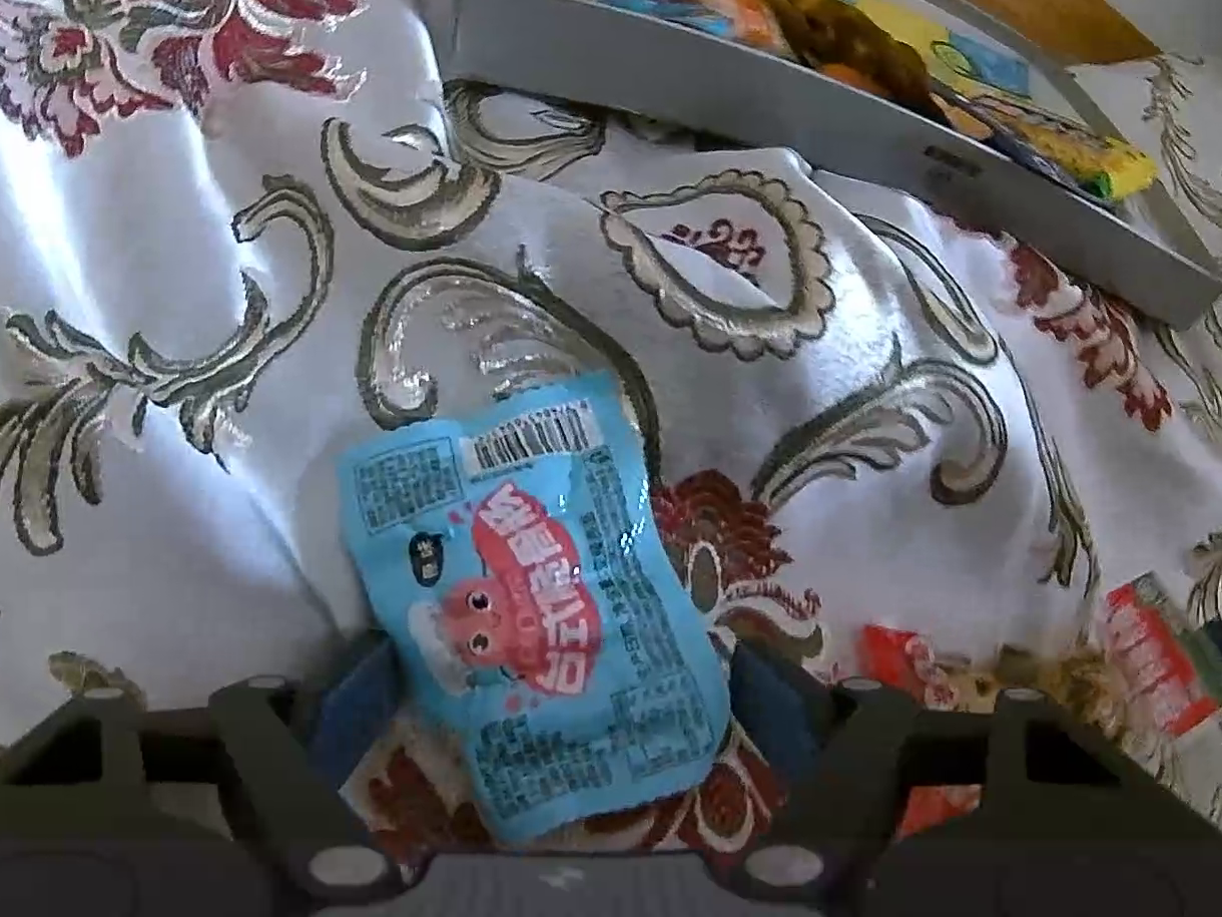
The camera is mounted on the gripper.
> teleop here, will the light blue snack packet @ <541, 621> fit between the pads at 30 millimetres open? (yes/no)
no
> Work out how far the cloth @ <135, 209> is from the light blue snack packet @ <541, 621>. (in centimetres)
roughly 13.4 centimetres
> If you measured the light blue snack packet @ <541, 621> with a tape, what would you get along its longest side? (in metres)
roughly 0.084 metres
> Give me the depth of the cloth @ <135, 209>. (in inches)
roughly 5.8 inches
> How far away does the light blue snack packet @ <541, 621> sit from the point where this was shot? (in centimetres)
roughly 14.3 centimetres
